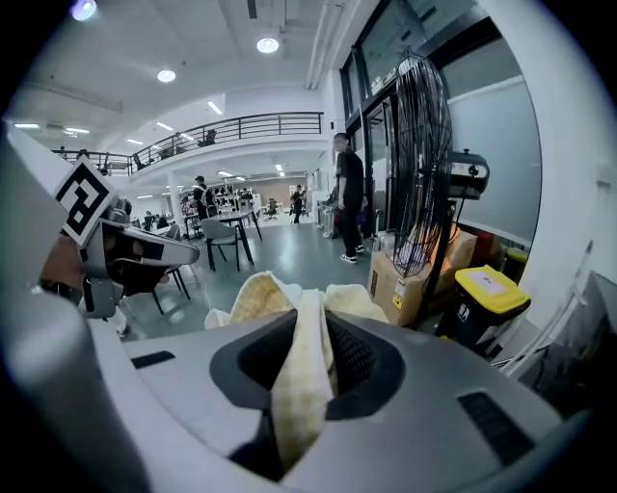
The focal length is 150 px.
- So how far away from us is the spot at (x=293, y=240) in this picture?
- 3067 millimeters
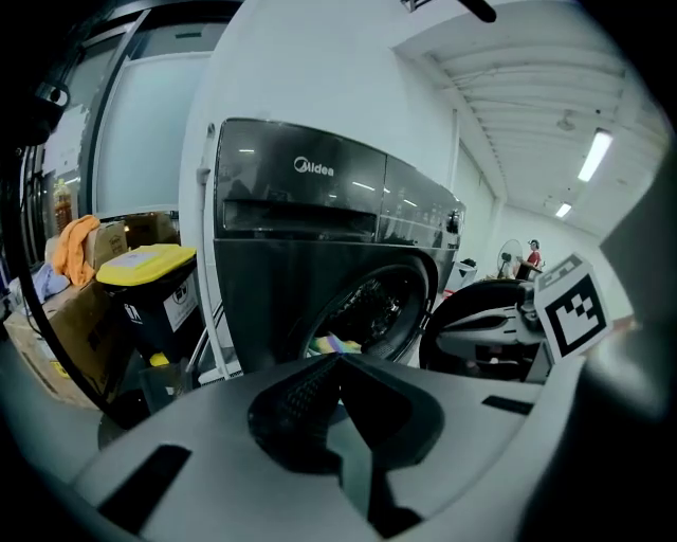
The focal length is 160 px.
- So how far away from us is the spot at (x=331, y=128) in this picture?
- 737 millimeters
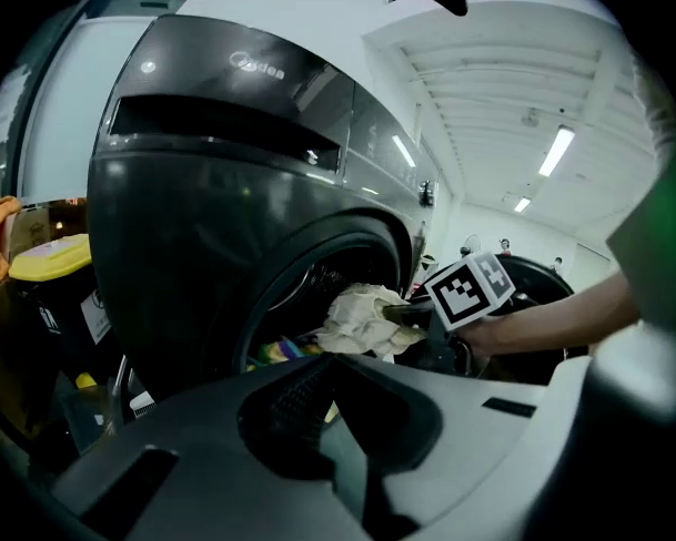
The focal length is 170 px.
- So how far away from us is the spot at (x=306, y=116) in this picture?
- 103 millimeters
